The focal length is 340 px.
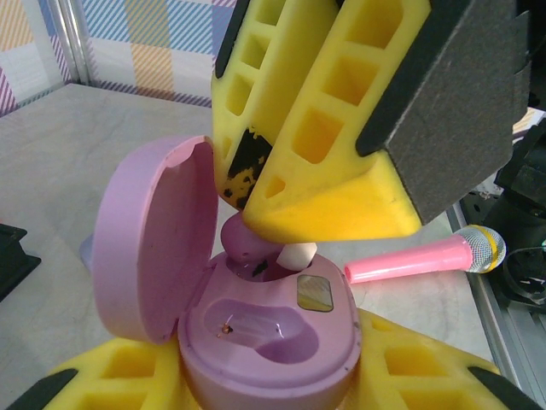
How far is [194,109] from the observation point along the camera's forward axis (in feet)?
2.079

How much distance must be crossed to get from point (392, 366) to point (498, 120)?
0.054m

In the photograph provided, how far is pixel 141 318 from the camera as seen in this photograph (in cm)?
5.3

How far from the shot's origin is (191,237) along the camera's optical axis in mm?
77

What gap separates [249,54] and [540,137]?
353 millimetres

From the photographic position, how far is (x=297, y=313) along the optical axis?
0.240 ft

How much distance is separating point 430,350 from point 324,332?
2.1cm

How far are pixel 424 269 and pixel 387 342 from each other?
313mm

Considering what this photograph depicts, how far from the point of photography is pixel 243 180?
9.1 centimetres

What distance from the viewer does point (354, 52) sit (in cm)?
6.2

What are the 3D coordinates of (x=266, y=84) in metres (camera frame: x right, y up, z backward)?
(0.000, 0.029, -0.081)

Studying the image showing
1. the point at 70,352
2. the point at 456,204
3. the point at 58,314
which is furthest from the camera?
the point at 456,204

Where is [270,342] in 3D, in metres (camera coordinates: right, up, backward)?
(0.000, -0.029, -0.071)

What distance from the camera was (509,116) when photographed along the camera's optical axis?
69mm

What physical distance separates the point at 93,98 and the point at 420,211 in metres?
0.697

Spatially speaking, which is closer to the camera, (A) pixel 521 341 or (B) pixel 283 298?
(B) pixel 283 298

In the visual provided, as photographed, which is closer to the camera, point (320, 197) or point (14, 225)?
point (320, 197)

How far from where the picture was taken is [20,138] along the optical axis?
50.0 centimetres

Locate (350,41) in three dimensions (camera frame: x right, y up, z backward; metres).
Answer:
(0.016, 0.032, -0.064)

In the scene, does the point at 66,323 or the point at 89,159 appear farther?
the point at 89,159

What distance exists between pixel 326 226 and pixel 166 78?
731mm

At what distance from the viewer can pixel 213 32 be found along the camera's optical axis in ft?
2.094

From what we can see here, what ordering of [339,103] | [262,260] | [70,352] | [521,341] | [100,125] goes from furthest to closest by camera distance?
[100,125], [521,341], [70,352], [262,260], [339,103]
